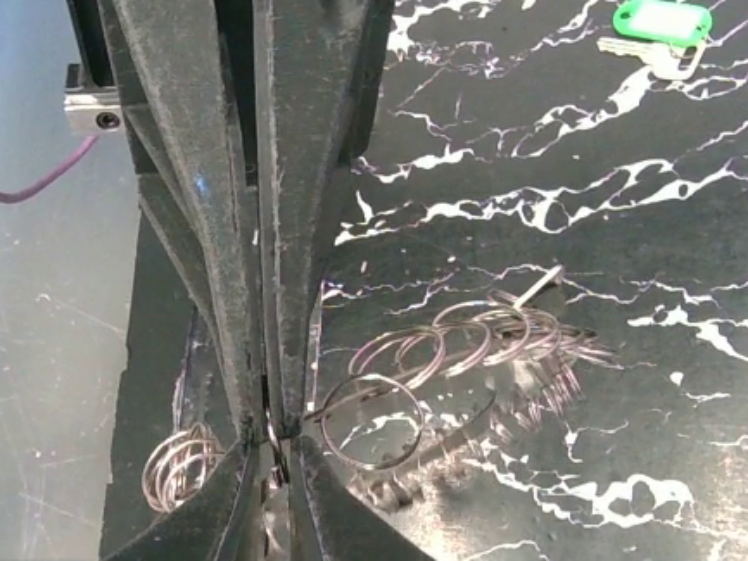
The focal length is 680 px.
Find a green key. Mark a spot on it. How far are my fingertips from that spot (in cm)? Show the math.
Where the fingertips would meet: pixel (273, 452), depth ≈ 14.9 cm
Green key: pixel (653, 19), depth ≈ 36.3 cm
Ahead = object depth - fingertip depth = 36.3 - 14.9 = 21.4 cm
Right of the fingertips ≈ 20.4 cm
Down from the fingertips ≈ -20.5 cm
Straight-line distance = sqrt(ahead^2 + right^2 + down^2) = sqrt(21.4^2 + 20.4^2 + (-20.5)^2) = 36.0 cm
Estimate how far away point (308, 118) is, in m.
0.117
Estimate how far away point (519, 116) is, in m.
0.391
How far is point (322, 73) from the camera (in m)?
0.116
